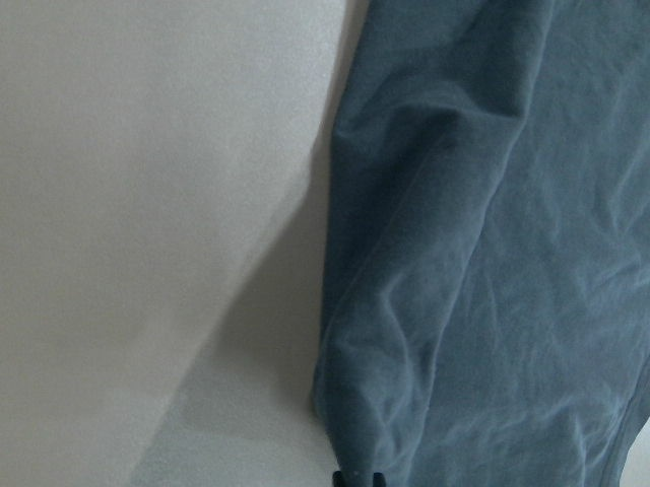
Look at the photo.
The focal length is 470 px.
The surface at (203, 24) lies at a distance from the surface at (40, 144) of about 62 millimeters.
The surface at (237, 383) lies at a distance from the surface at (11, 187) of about 97 millimeters.
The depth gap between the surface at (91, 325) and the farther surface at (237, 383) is 30 millimeters.
